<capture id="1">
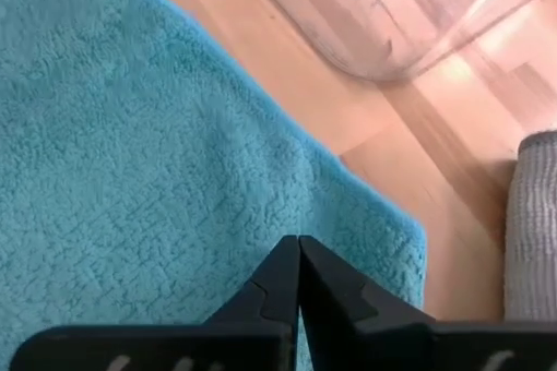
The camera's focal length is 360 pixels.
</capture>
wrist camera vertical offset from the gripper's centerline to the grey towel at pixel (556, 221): Up by 0.006 meters.
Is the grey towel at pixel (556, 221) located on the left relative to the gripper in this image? No.
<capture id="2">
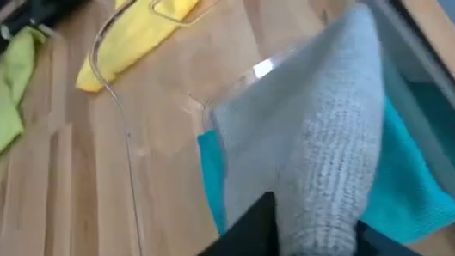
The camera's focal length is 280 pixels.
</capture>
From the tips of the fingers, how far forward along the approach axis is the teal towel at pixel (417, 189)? 0.047 meters.
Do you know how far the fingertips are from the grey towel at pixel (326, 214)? 0.038 meters.
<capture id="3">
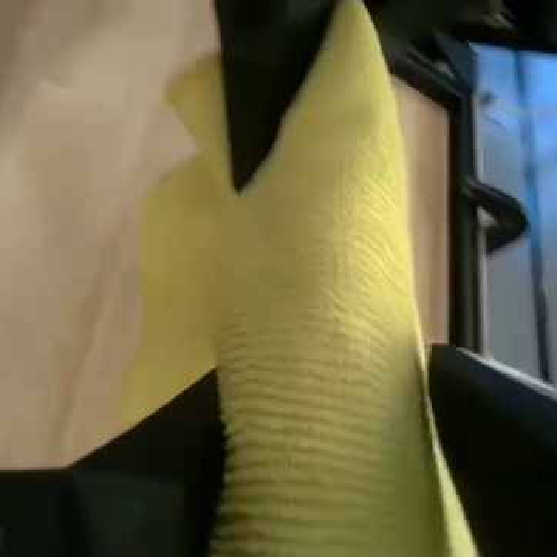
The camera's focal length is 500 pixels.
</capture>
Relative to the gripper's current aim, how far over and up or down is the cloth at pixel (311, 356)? Left by 0.009 meters, then up by 0.015 meters.
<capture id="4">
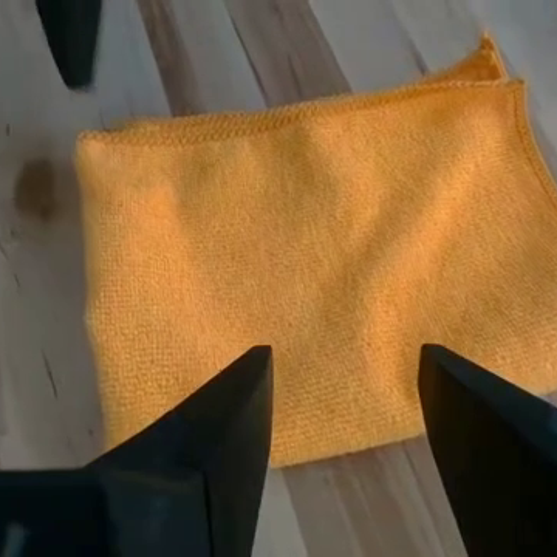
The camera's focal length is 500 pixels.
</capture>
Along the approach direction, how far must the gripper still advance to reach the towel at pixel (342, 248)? 0.108 meters.
